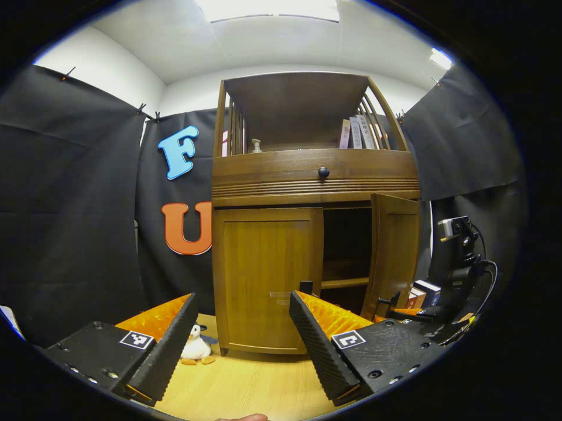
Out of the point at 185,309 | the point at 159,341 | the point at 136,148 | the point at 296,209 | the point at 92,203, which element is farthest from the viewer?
the point at 136,148

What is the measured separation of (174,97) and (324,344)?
214.1 cm

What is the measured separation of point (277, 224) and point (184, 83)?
2.098m

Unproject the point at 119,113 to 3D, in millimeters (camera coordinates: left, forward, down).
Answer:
(857, 607, -642)

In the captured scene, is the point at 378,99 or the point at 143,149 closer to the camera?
the point at 378,99

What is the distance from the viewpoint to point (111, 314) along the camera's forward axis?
0.472 metres

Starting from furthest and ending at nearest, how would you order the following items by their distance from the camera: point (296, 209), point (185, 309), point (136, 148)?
point (136, 148)
point (296, 209)
point (185, 309)

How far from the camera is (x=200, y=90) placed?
4.368 ft

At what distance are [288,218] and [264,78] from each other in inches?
23.25

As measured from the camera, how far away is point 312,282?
377 millimetres

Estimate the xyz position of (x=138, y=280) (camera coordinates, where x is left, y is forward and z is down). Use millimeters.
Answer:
(715, 692, 422)

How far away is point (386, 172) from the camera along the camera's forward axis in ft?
1.350

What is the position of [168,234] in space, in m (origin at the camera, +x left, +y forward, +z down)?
(0.573, 0.829, 0.143)

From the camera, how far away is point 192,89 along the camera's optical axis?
1.345 m

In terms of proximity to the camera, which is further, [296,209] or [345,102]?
[345,102]

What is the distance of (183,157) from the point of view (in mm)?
909

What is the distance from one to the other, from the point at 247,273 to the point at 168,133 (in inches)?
42.08

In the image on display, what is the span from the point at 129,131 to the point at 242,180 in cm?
89.0

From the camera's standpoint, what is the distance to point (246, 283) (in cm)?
41.6

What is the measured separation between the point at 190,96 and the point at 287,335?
204.8cm

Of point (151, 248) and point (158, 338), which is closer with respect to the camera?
point (158, 338)

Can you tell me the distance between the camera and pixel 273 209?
0.430 meters

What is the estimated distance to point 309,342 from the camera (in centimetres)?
8.7
